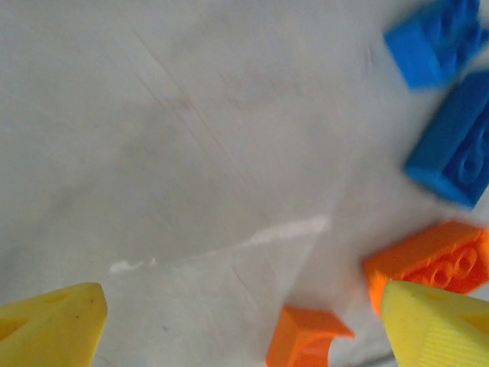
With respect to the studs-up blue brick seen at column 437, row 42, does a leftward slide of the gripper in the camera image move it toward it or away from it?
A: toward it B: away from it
B
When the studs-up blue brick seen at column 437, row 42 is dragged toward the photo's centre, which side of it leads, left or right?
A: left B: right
A
